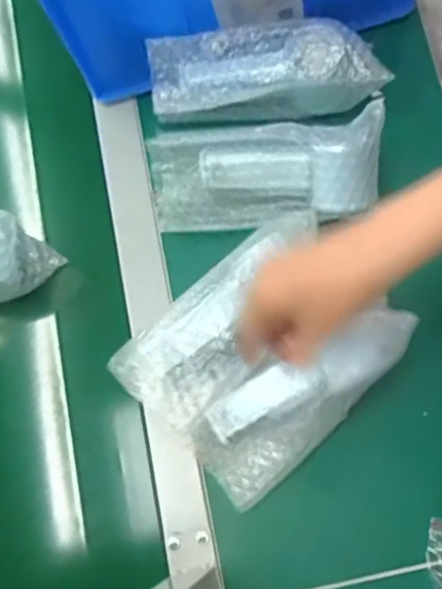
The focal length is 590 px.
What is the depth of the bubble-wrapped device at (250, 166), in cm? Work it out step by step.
Edge pixels: (153, 191), (379, 155)
Actual span ≈ 20.2 cm
Span in pixels = √((379 − 153)² + (191 − 155)²) = 229 px
Depth = focal length × actual span / span in pixels = 590 × 20.2 / 229 = 52.0 cm
